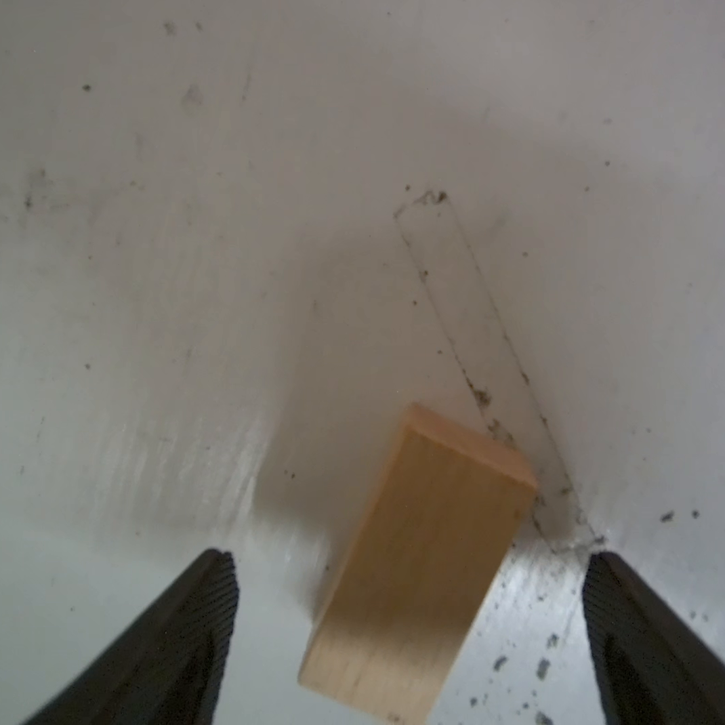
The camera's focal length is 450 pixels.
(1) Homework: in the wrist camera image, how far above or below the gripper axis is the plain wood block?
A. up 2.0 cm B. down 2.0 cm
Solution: A
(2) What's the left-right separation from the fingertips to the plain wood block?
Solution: Right 0.7 cm
